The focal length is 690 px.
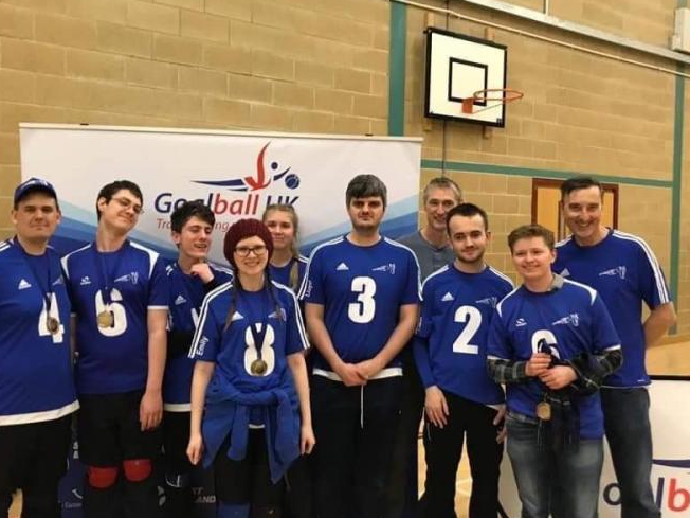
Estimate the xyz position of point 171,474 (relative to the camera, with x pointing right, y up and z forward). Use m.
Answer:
(-0.75, -0.93, 2.98)

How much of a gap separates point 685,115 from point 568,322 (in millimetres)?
7938

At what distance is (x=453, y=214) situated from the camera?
8.79 feet

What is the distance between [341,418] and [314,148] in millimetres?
1326

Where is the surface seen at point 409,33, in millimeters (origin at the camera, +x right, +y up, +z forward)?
(589, 2077, 6345)

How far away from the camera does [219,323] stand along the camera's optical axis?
2494mm

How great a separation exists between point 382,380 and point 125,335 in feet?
3.37

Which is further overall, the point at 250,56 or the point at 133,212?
the point at 250,56

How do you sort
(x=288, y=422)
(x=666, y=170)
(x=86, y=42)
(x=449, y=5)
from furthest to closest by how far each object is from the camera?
(x=666, y=170) > (x=449, y=5) > (x=86, y=42) > (x=288, y=422)

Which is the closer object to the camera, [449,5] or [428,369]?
[428,369]

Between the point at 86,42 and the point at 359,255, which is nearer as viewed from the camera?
the point at 359,255

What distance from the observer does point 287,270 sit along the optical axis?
3.06 metres

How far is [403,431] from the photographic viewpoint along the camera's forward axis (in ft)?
9.81

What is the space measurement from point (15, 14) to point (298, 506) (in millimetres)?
3589

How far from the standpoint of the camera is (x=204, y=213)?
2.81 metres

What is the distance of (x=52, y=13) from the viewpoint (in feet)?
14.8

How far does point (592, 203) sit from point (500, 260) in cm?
475

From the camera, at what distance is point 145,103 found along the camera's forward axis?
491 cm

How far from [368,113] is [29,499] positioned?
4.43m

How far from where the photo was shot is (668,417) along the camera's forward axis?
9.14ft

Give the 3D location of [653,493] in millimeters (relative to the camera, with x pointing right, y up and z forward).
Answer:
(1218, -924, 2764)

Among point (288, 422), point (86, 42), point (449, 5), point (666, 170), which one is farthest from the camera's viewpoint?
point (666, 170)

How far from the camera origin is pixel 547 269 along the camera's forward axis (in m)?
2.40
